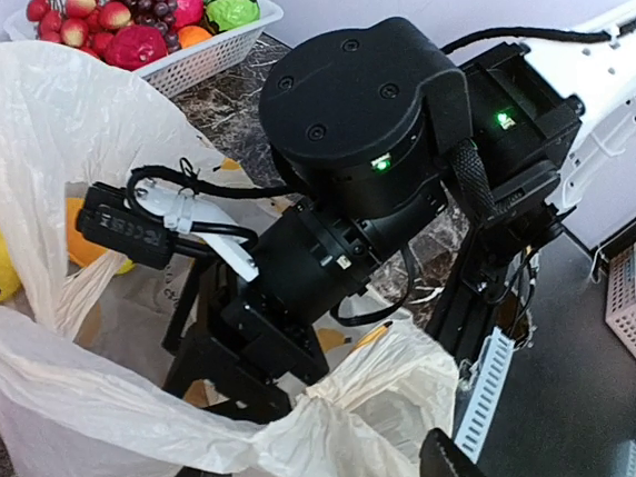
After a pan to centre the red fruit at (136,47) that goes twice as far as needed, on which side of centre does the red fruit at (136,47) end up, left or right?
right
Does the red fruit at (136,47) appear somewhere other than left of the photo's centre?
no
